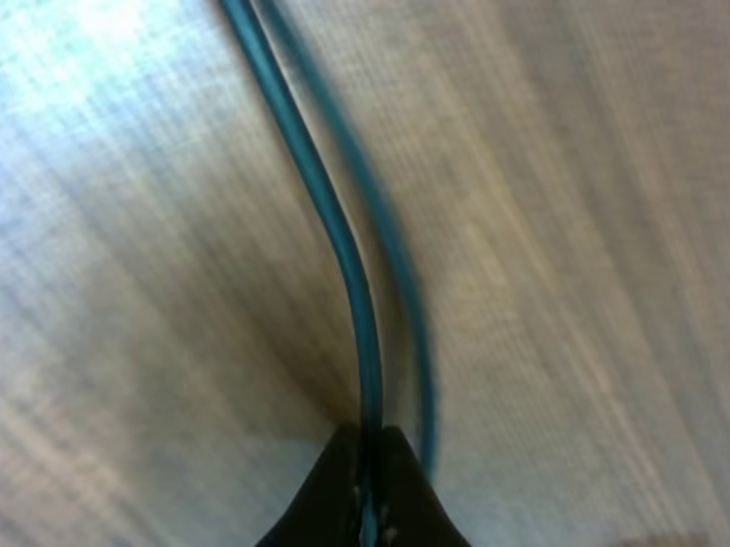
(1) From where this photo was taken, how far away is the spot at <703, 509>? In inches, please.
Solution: Along the camera's viewing axis, the spot at <703, 509> is 6.3 inches out.
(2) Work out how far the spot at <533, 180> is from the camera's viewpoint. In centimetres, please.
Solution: The z-distance from the camera to the spot at <533, 180> is 11.2 centimetres.
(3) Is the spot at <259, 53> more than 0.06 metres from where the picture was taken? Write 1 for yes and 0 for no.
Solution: 1
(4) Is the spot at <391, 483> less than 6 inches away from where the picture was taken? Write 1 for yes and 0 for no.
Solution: 1
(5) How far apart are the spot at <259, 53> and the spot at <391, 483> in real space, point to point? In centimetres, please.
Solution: The 3D distance between the spot at <259, 53> and the spot at <391, 483> comes to 7.3 centimetres.
